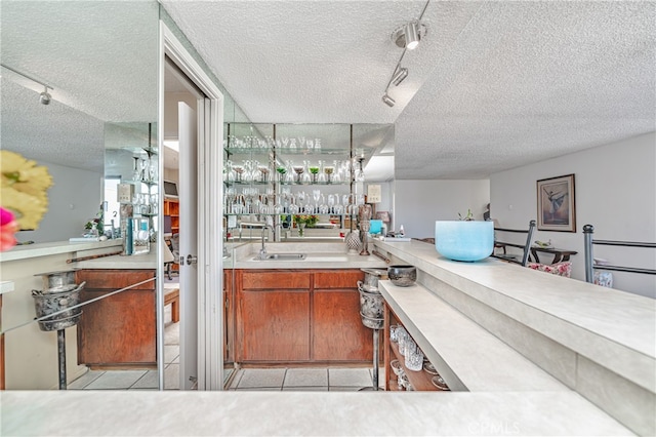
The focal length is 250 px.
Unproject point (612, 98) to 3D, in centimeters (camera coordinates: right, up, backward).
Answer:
(283, 119, -252)

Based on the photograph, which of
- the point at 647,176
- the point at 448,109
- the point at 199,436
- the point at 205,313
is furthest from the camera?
the point at 647,176

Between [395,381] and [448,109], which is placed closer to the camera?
[395,381]

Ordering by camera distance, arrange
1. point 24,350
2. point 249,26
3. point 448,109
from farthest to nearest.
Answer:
point 448,109 → point 249,26 → point 24,350

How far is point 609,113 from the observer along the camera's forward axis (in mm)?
2910

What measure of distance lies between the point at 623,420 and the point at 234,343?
2337 millimetres

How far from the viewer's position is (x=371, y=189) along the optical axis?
315 centimetres

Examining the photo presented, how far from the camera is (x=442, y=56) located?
1768 millimetres

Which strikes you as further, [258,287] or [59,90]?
[258,287]

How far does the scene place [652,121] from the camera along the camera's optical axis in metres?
3.19

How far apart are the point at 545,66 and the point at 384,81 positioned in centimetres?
120

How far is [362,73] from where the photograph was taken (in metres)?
1.97

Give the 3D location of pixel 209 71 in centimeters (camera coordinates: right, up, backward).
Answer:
(-90, 111, -191)

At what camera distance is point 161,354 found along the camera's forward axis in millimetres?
1300

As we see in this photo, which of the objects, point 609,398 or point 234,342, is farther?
point 234,342

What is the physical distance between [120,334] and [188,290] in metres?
0.91

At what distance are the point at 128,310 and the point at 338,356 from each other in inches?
67.0

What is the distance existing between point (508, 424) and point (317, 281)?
5.99 ft

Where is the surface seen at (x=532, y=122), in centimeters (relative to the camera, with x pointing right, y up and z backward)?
(258, 121, -320)

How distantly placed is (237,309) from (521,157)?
6075 millimetres

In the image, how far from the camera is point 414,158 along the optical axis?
5324 mm

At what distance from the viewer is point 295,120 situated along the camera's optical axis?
9.65 feet

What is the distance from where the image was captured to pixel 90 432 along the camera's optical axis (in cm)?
50
